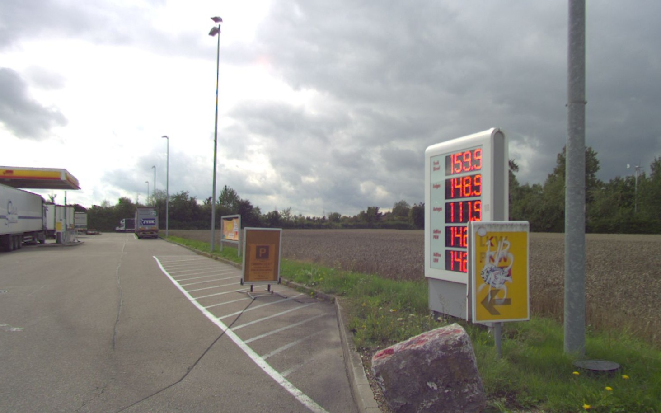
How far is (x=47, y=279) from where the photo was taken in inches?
501

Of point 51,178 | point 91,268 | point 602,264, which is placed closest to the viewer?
point 602,264

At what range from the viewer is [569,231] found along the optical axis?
460cm

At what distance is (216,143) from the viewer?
81.9 feet

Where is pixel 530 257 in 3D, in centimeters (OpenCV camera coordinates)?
(201, 50, 454)

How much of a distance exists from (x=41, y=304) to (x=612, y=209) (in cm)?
6927

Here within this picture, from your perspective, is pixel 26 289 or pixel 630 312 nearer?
pixel 630 312

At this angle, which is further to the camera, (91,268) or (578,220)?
(91,268)

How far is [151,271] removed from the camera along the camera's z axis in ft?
50.3

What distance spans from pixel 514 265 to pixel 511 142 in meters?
1.92

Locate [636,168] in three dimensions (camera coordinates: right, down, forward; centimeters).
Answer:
(4112, -496, 6136)

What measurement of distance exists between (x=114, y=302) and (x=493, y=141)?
752 centimetres

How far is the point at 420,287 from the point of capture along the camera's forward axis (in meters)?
8.80

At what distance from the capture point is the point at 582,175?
4.60 meters

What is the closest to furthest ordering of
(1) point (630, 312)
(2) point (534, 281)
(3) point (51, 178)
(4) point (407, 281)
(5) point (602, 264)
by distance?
1. (2) point (534, 281)
2. (1) point (630, 312)
3. (4) point (407, 281)
4. (5) point (602, 264)
5. (3) point (51, 178)

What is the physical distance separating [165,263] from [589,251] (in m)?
18.1

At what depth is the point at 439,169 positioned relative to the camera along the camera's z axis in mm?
6680

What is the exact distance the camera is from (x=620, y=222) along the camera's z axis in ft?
190

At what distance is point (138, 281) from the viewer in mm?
12283

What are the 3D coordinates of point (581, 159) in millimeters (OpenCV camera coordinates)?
(2534, -461, 4608)

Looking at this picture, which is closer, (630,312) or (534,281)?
(534,281)

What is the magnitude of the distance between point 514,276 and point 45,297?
9521 millimetres

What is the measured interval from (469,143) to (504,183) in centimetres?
74
